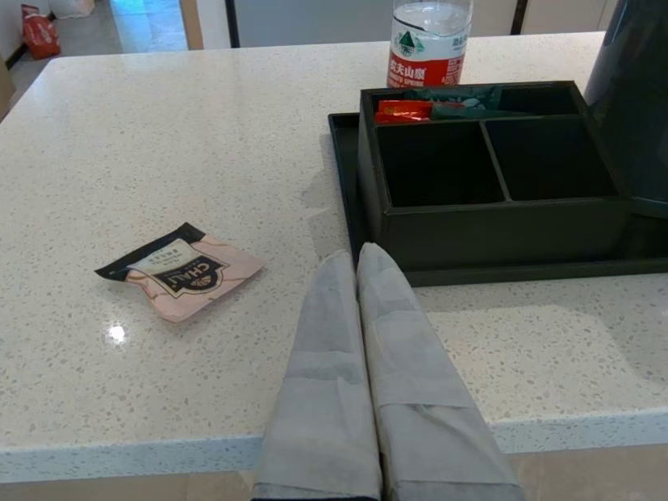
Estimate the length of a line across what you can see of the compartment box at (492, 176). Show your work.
Actual size ≈ 9.9 cm
Edges: (490, 117), (496, 263)
Size in pixels = √((496 - 490)² + (263 - 117)²) = 146 px
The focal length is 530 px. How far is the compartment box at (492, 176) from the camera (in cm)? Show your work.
Depth = focal length × actual size / size in pixels = 530 × 9.9 / 146 = 35.9 cm
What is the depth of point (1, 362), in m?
0.34
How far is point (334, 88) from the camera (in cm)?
59.1
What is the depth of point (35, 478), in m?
0.31
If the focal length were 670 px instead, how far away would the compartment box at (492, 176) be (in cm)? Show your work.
Depth = focal length × actual size / size in pixels = 670 × 9.9 / 146 = 45.4 cm
